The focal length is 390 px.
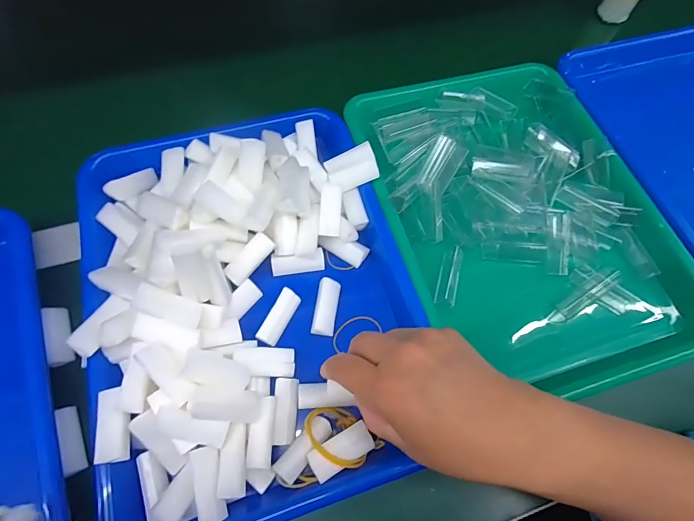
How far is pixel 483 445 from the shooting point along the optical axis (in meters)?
0.20

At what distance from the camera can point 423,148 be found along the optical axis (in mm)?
388

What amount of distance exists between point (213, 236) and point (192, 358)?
9.3 centimetres

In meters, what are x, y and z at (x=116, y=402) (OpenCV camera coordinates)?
(-0.154, 0.095, 0.261)

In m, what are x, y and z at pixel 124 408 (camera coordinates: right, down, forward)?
(-0.148, 0.099, 0.261)

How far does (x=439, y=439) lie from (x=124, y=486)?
0.691ft

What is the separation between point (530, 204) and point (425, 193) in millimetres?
97

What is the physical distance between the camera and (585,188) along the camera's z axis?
0.40 metres

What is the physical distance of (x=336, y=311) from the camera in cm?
33.2

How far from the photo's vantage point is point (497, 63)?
1.61 meters

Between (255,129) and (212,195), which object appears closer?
(212,195)

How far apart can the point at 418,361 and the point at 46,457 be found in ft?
0.81

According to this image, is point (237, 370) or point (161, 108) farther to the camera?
point (161, 108)

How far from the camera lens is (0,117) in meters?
0.51

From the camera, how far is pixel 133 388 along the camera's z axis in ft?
0.88

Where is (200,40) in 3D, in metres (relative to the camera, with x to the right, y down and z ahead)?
(-0.383, -0.575, 1.023)

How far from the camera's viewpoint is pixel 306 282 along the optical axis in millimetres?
344

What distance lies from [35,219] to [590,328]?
0.71 meters

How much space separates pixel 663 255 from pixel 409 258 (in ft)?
0.78

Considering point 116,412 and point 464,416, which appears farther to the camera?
point 116,412

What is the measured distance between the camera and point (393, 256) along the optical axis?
1.080 ft

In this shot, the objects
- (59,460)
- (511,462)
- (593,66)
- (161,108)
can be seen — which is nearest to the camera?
(511,462)

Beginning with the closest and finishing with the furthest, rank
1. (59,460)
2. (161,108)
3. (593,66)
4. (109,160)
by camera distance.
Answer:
(59,460) → (109,160) → (593,66) → (161,108)
